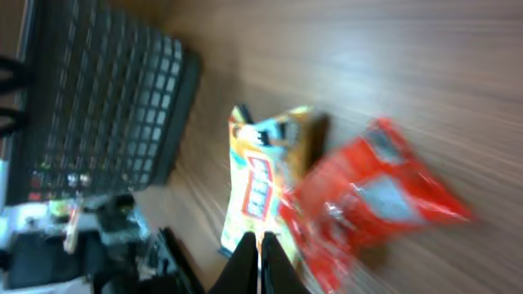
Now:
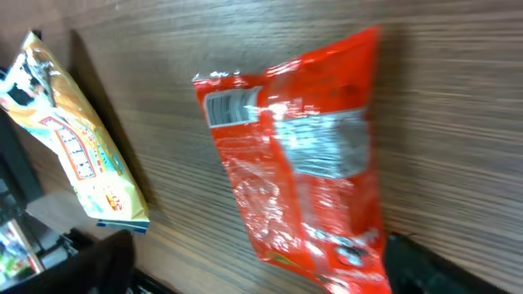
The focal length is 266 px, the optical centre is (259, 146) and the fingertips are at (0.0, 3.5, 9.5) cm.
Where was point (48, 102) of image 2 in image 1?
[279, 153]
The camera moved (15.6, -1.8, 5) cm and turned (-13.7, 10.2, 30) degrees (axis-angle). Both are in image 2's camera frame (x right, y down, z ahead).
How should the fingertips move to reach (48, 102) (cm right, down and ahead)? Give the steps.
Same point in image 1: (279, 153)
Lens distortion: small
Without the rotation = (279, 153) rotated by (13.7, -10.2, -30) degrees = (217, 92)
Shift in x = 217 - 48 = 169 px
Pixels from centre = 217 - 259 = -42 px
Depth = (focal length · move right - pixels from centre · move ahead) / shift = (266 · 15.6 - (-42) · 5) / 169 = (4149.6 - (-210)) / 169 = 4359.6 / 169 = 25.8 cm
Right of the camera ≈ -20.7 cm
Down from the camera ≈ -4.3 cm
From the fingertips = (right, down, depth) - fingertips = (-20.7, -4.3, 25.8) - (0.0, 3.5, 9.5) = (-20.7, -7.8, 16.3) cm
Is that point where the fingertips would close? no
